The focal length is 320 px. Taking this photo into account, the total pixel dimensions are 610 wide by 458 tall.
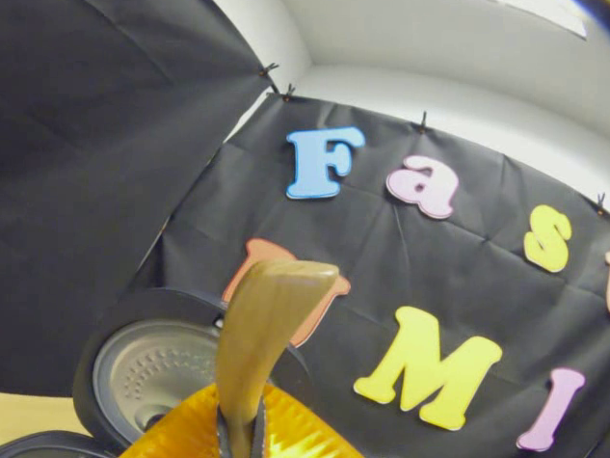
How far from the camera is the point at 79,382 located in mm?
179

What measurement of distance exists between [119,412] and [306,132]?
1.044 m

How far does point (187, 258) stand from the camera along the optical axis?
0.820m

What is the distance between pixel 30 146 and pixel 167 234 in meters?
0.497

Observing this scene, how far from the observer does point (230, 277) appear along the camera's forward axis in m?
0.814

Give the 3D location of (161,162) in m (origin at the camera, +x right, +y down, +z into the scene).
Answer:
(-0.403, -0.230, 0.809)

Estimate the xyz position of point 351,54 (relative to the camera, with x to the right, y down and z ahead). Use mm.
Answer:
(454, -1520, 2003)

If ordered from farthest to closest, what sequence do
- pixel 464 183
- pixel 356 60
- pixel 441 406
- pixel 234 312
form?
pixel 356 60
pixel 464 183
pixel 441 406
pixel 234 312

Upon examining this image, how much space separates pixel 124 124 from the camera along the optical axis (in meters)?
0.684

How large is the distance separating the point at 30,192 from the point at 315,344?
2.719 feet

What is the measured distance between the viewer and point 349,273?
81.5cm

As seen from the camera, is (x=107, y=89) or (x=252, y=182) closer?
(x=107, y=89)

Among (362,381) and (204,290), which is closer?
(362,381)

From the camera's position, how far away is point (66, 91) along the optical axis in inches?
20.20

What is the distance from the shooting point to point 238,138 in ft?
3.359

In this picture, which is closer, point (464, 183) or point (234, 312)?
point (234, 312)

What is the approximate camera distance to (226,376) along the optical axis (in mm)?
93

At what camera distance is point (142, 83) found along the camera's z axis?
687 mm

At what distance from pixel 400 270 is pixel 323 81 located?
1.766 meters

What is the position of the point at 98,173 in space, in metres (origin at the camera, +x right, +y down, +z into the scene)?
(-0.517, -0.183, 0.656)

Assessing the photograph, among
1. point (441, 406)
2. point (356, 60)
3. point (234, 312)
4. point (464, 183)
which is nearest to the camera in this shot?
point (234, 312)

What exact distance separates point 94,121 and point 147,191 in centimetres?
28.4

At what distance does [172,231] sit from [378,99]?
1621 mm
